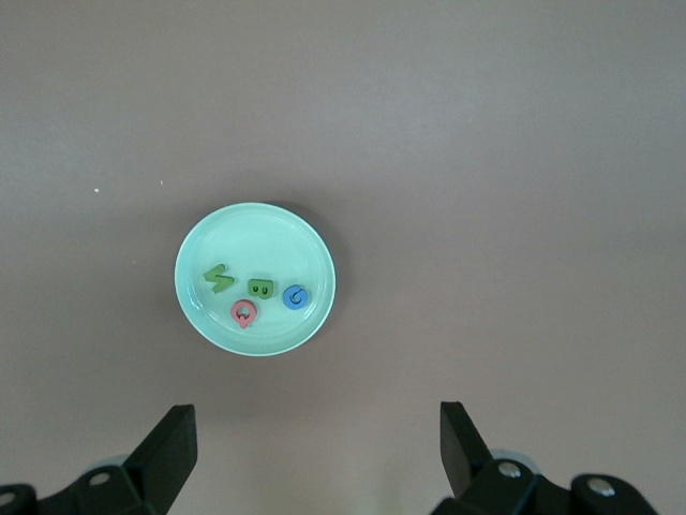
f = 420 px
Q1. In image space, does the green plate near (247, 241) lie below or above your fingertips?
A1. above

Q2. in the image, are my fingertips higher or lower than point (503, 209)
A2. lower

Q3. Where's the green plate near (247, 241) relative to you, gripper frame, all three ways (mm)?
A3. left: 110 / up: 39 / forward: 367

